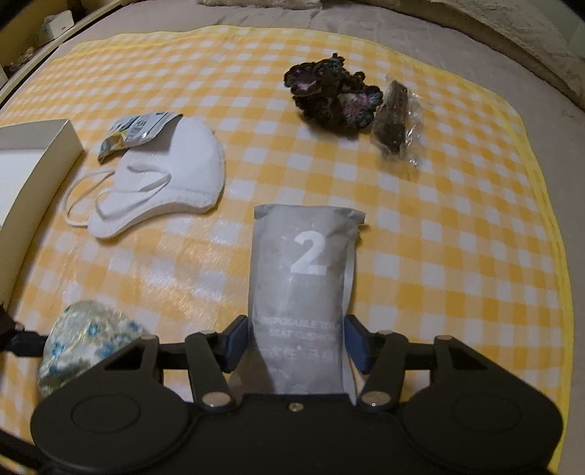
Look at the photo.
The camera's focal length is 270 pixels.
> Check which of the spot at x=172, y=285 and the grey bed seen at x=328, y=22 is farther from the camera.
the grey bed seen at x=328, y=22
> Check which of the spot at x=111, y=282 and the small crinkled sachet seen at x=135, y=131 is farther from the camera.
the small crinkled sachet seen at x=135, y=131
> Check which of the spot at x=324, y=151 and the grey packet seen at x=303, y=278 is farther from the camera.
the spot at x=324, y=151
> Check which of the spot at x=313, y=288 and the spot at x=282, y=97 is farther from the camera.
the spot at x=282, y=97
